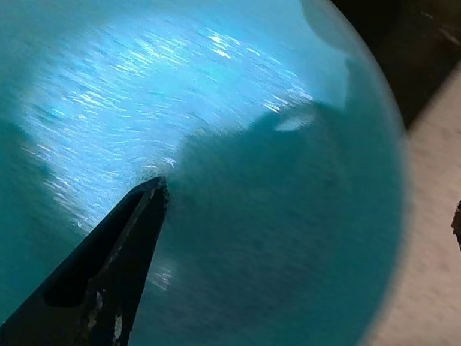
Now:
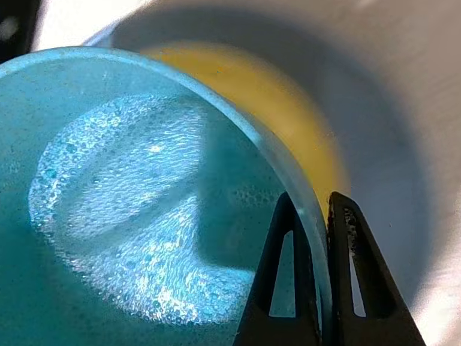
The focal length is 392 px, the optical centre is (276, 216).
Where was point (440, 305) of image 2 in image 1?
out of view
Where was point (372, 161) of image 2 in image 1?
out of view
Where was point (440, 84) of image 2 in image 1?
out of view
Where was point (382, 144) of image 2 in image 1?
out of view
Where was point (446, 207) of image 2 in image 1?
out of view
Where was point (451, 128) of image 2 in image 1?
out of view
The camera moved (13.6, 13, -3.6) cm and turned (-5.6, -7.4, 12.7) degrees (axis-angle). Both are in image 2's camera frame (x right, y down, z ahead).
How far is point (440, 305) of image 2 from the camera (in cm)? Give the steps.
Match in image 1: out of view, so can't triangulate
Depth by eye ≈ 21.7 cm
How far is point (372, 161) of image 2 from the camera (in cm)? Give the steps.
Match in image 1: out of view, so can't triangulate
Depth by eye ≈ 19.1 cm
